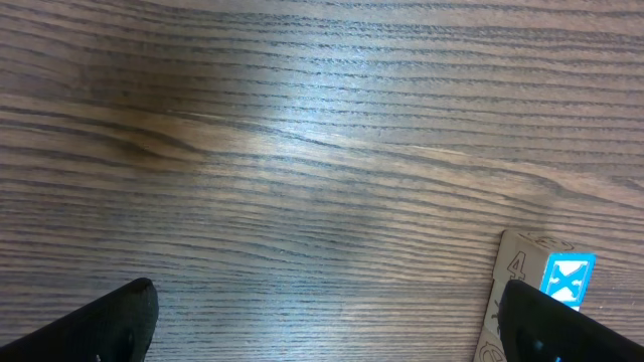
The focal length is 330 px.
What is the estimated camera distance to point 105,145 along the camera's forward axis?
0.129 metres

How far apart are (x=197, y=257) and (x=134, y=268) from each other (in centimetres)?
2.7

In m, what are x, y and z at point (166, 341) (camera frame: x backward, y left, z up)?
(-0.153, 0.074, -0.076)

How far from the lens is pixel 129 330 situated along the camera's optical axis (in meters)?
0.081

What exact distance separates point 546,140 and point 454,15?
0.086 m

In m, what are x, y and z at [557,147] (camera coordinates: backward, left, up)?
(-0.180, -0.131, 0.019)

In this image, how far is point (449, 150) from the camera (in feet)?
0.541

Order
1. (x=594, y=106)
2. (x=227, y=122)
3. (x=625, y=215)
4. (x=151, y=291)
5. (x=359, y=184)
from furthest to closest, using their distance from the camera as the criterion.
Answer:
(x=625, y=215), (x=594, y=106), (x=359, y=184), (x=227, y=122), (x=151, y=291)

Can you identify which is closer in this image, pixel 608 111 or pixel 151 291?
pixel 151 291

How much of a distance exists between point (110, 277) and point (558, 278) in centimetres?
21.0

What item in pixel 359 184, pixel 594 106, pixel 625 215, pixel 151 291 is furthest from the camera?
pixel 625 215

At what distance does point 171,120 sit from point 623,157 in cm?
24.8

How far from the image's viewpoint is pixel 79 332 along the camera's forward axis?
0.210ft

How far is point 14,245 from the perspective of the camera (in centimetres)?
13.0

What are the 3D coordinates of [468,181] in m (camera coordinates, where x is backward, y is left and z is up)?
(-0.172, -0.077, 0.000)

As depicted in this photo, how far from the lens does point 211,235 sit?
0.147 m

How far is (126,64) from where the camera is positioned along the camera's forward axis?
4.90 inches

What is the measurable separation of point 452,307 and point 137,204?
0.173m

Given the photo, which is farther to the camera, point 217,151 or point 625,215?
point 625,215

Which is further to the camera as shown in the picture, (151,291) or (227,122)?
(227,122)

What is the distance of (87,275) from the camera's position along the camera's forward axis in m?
0.138

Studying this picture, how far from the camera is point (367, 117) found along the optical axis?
151 mm

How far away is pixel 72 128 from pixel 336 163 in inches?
4.22
